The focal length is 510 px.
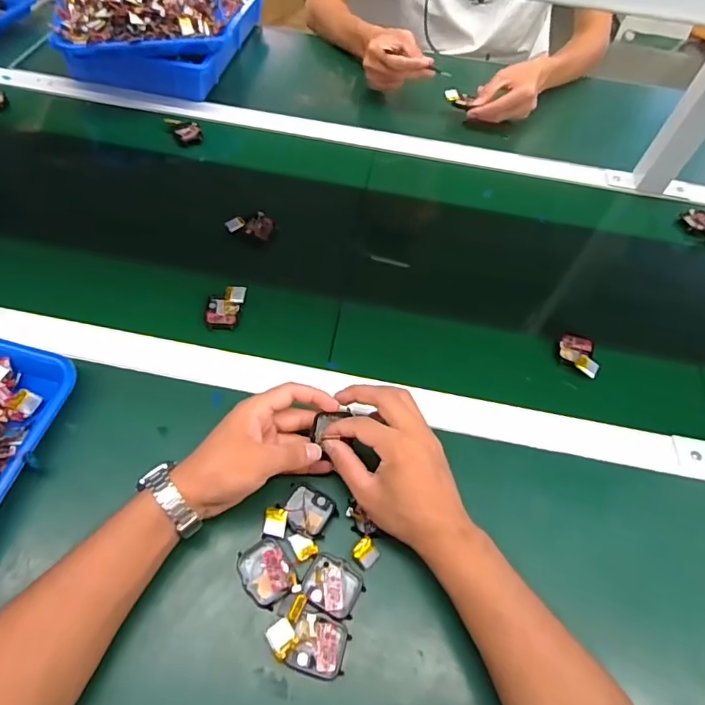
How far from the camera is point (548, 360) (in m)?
0.56

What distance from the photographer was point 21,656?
12.47 inches

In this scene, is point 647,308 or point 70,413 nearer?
point 70,413

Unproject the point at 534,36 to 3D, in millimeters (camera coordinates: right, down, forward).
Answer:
(352, -613, 961)

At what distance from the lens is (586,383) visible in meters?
0.55

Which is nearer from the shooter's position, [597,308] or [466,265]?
[597,308]

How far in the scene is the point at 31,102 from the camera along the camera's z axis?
951mm

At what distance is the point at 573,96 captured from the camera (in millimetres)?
839

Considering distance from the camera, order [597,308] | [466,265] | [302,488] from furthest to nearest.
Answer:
[466,265], [597,308], [302,488]

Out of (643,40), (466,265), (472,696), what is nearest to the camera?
(472,696)

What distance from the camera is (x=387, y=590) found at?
424 millimetres

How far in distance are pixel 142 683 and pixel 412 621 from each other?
20.1 centimetres

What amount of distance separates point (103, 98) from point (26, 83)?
0.12 m

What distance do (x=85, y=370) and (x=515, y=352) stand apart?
448 millimetres

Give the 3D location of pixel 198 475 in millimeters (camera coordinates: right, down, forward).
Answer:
(-117, 92, 389)

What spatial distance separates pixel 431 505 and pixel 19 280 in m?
0.53

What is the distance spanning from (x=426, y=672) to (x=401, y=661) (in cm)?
2.0

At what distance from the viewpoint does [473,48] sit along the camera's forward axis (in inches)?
37.75

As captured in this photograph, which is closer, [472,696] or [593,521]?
[472,696]

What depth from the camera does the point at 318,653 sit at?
38.7 centimetres

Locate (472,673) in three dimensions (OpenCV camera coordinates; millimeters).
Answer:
(87, 235, 398)

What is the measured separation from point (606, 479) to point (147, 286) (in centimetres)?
61.7

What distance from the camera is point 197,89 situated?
72.4 cm
